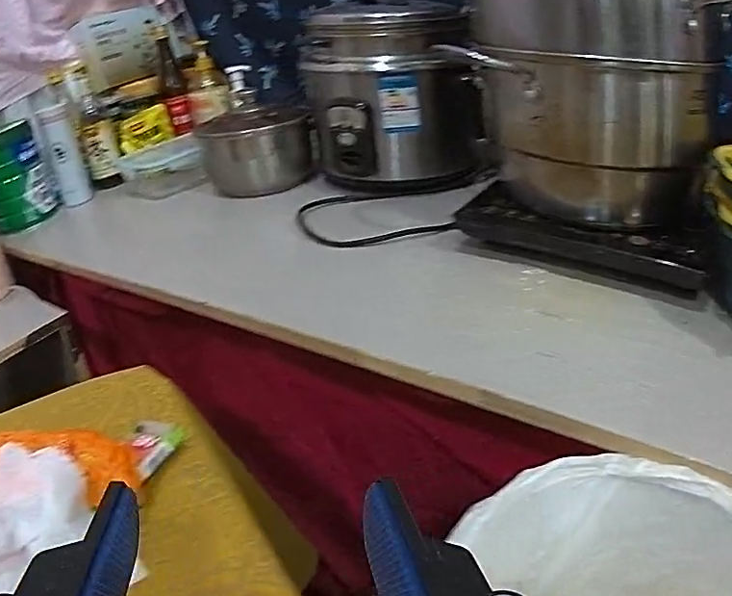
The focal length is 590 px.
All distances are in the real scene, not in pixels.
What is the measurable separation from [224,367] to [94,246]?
25.7 centimetres

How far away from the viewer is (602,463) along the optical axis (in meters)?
0.374

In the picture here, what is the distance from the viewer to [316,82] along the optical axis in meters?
0.792

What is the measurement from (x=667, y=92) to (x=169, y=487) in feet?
1.797

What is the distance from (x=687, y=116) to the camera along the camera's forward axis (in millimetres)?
500

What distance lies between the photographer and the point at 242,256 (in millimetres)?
693

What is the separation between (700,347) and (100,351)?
0.894 m

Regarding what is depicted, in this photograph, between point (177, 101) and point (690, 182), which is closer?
point (690, 182)

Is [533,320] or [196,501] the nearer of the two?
[196,501]

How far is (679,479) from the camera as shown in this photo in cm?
35.3

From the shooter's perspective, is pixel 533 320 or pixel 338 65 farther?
pixel 338 65

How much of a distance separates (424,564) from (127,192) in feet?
3.444

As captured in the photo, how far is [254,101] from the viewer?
2.890 feet

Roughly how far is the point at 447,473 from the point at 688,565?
360 mm

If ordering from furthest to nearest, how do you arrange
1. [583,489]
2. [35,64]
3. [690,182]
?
[35,64] → [690,182] → [583,489]

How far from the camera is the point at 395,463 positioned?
716 millimetres

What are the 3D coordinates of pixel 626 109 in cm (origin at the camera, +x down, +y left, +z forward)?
(-17.4, -24.5, 49.5)

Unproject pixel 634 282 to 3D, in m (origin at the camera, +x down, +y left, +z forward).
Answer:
(-0.020, -0.277, 0.570)

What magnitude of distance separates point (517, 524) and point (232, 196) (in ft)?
2.247

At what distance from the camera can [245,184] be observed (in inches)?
34.68

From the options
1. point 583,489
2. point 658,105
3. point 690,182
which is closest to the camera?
point 583,489

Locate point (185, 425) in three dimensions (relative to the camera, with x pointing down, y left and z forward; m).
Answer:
(0.107, 0.152, 0.480)

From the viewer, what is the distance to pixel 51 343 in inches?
29.58
